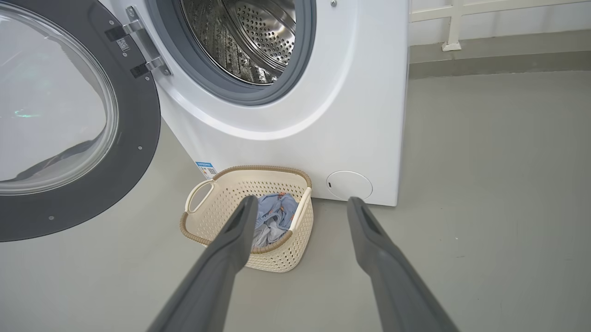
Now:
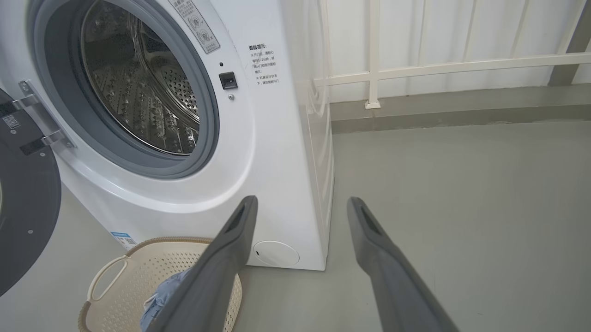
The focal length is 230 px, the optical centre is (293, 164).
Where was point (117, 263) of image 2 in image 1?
[206, 184]
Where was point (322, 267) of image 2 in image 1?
[394, 203]
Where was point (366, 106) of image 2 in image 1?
[444, 48]
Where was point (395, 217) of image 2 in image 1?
[473, 163]
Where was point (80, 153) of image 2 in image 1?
[175, 81]
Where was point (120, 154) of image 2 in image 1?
[210, 81]
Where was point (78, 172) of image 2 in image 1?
[173, 99]
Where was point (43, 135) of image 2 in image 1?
[146, 61]
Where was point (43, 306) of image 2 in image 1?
[141, 220]
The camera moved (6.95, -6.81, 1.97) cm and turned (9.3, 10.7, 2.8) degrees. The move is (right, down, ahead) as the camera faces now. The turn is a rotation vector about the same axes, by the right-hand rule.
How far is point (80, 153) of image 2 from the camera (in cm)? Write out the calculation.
Match in image 1: (175, 81)
Lens distortion: too large to triangulate
Depth by eye ≈ 45.7 cm
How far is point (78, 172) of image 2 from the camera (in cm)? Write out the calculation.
Match in image 1: (173, 99)
Lens distortion: too large to triangulate
Depth by eye ≈ 47.0 cm
